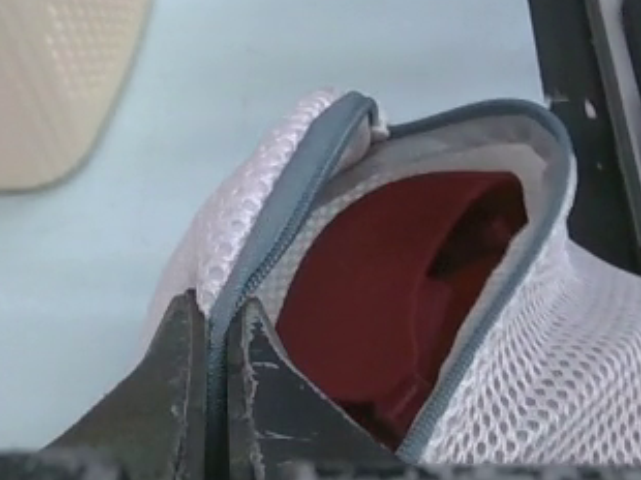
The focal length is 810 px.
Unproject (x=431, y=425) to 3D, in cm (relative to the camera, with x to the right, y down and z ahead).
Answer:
(2.0, 3.4, 15.3)

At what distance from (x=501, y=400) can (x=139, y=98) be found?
1.246ft

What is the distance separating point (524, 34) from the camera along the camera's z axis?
50.9 cm

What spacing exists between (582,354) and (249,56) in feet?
1.208

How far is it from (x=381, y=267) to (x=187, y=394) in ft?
0.339

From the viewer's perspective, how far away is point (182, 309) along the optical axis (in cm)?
13.2

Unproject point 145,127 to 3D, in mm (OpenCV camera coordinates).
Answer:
(-107, -69, 483)

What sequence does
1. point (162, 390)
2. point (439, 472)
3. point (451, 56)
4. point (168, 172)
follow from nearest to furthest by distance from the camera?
point (439, 472), point (162, 390), point (168, 172), point (451, 56)

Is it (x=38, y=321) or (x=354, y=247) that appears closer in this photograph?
(x=354, y=247)

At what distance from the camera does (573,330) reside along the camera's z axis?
0.189 m

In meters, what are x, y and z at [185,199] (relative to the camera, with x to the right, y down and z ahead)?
(-0.077, -0.023, 0.455)

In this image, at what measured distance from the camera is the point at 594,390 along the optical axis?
17.9 cm

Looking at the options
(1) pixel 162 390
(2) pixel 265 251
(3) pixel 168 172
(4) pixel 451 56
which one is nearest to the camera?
(1) pixel 162 390

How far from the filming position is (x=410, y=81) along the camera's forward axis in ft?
1.617

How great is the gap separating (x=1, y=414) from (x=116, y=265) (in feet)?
0.322

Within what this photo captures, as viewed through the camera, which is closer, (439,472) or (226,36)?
(439,472)

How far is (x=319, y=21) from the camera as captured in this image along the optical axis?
0.522 metres

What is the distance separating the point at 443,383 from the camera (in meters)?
0.162

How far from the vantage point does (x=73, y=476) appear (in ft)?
0.114

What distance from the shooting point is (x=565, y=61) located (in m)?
0.504

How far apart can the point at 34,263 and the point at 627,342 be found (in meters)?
0.338

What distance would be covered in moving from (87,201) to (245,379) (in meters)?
0.379

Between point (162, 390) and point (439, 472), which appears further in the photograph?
point (162, 390)
